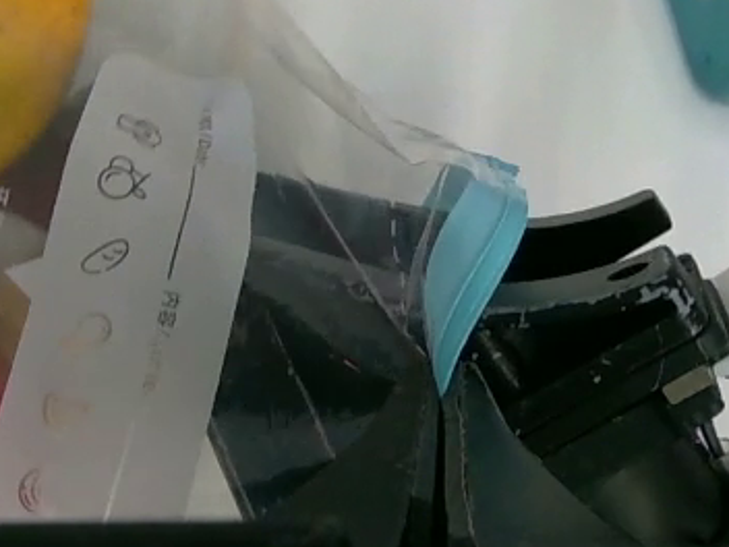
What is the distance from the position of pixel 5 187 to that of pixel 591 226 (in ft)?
0.466

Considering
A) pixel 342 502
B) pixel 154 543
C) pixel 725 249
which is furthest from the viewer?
pixel 725 249

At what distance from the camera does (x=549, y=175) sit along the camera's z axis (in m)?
0.389

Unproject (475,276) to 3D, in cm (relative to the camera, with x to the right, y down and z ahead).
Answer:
(1.9, 0.1, 13.3)

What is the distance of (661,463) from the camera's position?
169 millimetres

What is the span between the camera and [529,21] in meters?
0.376

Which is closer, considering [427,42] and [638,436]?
[638,436]

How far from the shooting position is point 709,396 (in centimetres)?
15.6

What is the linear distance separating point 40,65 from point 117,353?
0.231ft

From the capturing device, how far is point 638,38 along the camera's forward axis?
44.3 cm

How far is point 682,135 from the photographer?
479 mm

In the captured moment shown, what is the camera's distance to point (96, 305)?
16.5 centimetres

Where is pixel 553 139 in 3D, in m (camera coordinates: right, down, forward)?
(0.093, -0.066, 0.391)

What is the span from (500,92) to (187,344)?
9.45 inches

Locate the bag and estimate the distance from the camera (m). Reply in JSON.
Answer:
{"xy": [158, 260], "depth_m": 0.165}

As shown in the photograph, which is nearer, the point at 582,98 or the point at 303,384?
the point at 303,384

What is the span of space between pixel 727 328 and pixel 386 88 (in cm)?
18.7

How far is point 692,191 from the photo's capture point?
0.488 meters
